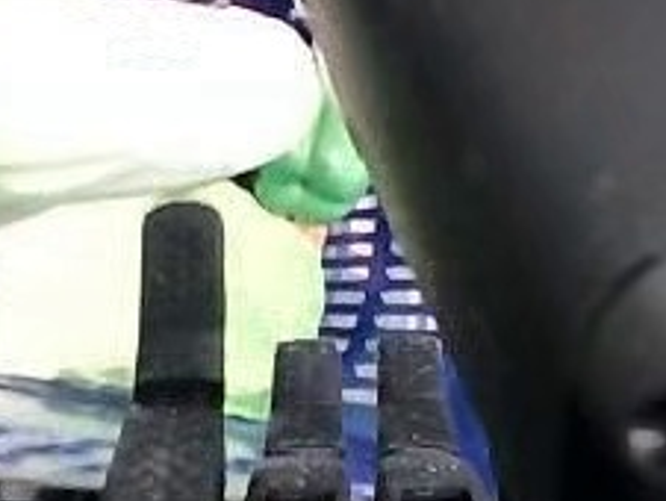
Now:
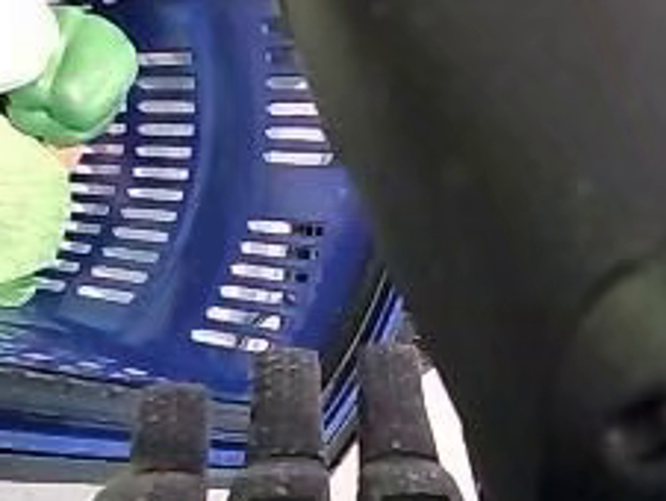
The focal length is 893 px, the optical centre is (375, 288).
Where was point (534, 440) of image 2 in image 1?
on the gripper
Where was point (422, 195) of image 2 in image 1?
on the gripper
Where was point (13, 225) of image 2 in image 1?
[261, 320]
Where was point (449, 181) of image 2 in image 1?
on the gripper
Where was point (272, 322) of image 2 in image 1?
hidden
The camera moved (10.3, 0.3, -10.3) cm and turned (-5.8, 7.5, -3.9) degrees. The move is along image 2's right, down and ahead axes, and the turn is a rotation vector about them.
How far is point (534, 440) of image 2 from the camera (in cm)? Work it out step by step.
Same point in image 1: it moves with the camera, so can't triangulate
Depth ≈ 6.2 cm
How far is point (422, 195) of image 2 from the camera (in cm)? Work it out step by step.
Same point in image 1: it moves with the camera, so can't triangulate
Depth ≈ 7.0 cm
